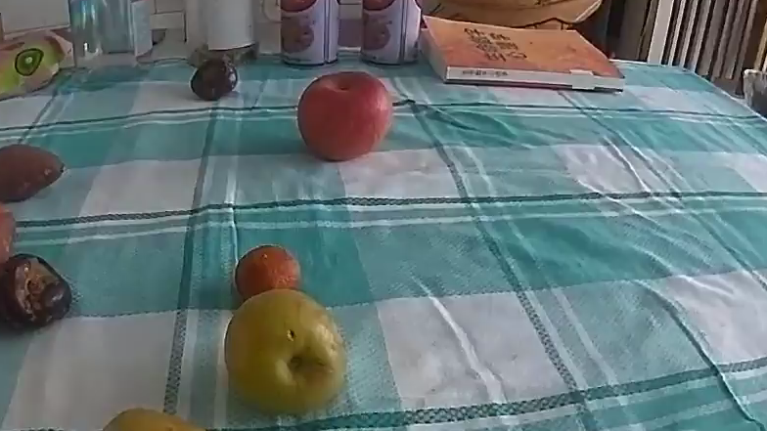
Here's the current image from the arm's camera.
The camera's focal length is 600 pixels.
Query: Suppose the camera were aimed squarely at the red apple at (343, 112). Which way, left or right, should it pan to center the book at (463, 51)?
Result: Right.
Query: Which side of the red apple at (343, 112) would I tap, right or left as seen in the image, to move it farther from the book at (463, 51)?
Result: Right.
